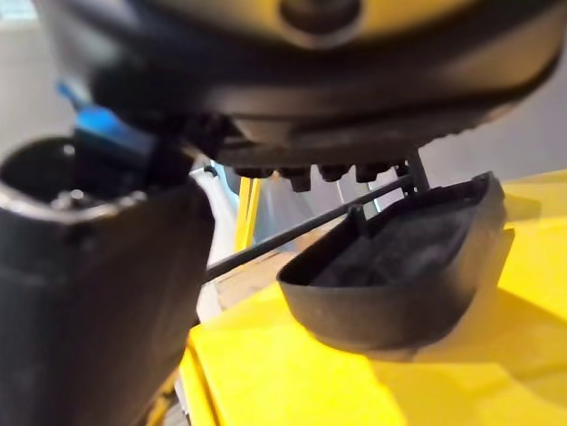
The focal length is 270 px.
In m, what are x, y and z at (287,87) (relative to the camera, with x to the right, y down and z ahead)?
(0.001, -0.024, 0.053)

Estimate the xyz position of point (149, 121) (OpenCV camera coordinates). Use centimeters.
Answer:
(-2.8, -1.9, 5.8)

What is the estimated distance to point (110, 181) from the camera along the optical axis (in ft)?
0.183

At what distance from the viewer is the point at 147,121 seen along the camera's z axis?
0.190ft

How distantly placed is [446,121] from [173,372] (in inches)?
3.57

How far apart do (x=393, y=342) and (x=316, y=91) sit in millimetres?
150

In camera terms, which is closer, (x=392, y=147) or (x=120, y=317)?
(x=120, y=317)

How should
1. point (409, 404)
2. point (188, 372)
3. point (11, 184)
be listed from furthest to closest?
point (188, 372) → point (409, 404) → point (11, 184)

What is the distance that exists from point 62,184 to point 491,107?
0.293 feet

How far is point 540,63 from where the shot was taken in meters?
0.056

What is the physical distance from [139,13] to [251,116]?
2.5 cm

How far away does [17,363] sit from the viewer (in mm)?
42

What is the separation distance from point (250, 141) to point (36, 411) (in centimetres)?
6.4

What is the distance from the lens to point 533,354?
13.1 centimetres

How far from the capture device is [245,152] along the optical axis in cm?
7.3

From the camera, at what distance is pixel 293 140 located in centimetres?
6.6

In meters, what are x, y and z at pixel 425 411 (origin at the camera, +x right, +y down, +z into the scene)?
(0.066, 0.092, 0.125)

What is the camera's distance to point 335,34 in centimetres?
4.7

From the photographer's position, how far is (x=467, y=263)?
0.550 ft

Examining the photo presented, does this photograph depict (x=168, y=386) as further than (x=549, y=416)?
No

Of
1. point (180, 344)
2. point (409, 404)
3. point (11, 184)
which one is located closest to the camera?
point (11, 184)

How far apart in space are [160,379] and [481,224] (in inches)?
8.98

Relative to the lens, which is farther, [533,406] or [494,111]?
[533,406]
